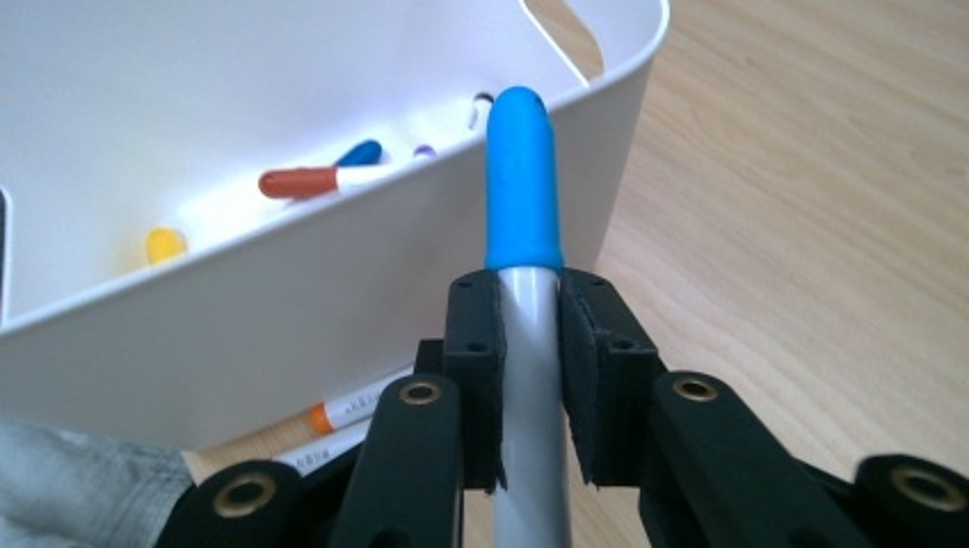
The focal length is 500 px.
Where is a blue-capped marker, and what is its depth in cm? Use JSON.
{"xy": [522, 197], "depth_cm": 9.8}
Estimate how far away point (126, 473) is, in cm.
26.8
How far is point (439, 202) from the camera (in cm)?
14.4
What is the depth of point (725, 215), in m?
0.279
